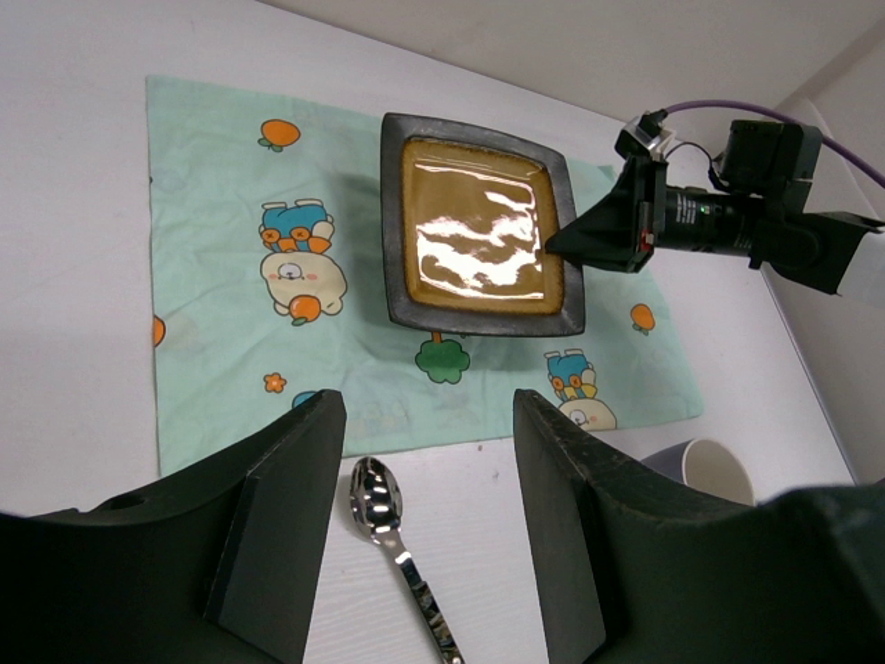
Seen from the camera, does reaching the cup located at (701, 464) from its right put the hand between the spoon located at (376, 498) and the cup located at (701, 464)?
No
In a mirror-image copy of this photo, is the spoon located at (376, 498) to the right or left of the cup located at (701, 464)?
Right
